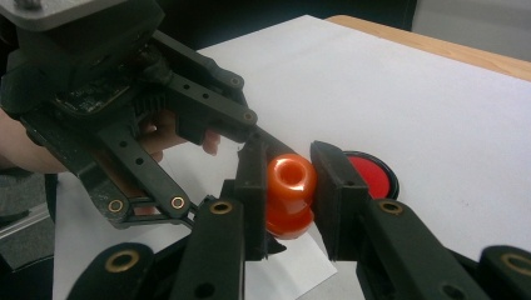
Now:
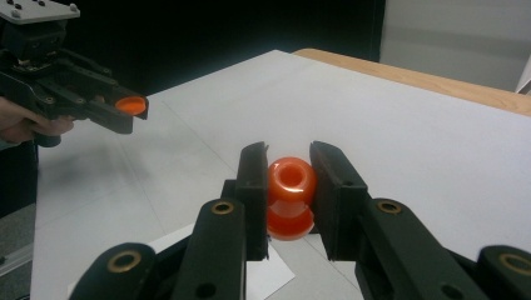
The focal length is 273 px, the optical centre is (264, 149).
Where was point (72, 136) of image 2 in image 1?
hidden
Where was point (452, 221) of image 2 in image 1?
[520, 225]
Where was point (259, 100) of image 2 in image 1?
[290, 70]
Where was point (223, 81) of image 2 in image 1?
[250, 47]
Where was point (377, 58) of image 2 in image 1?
[408, 30]
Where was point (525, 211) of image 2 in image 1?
out of view
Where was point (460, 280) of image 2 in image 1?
on the gripper
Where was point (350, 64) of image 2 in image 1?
[390, 35]
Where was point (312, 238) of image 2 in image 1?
hidden
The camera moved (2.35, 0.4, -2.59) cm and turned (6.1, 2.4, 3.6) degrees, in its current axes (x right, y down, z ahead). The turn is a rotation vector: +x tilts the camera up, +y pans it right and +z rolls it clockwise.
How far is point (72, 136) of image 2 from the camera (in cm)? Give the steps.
Match in image 1: hidden, so can't triangulate
Estimated depth ≈ 42.5 cm
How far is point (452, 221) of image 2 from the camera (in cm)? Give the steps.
Match in image 1: (520, 225)
Lens distortion: small
With the camera's turn undone = (520, 225) rotated by (-6.1, -2.4, -3.6) degrees = (512, 238)
Shift in x = 512 - 452 = 60 px
Pixels from centre = 512 - 264 = 248 px
Depth = (focal length · move right - pixels from centre · move ahead) / shift = (273 · 2.35 - 248 · (-2.59)) / 60 = (641.55 - (-642.32)) / 60 = 1283.87 / 60 = 21.4 cm
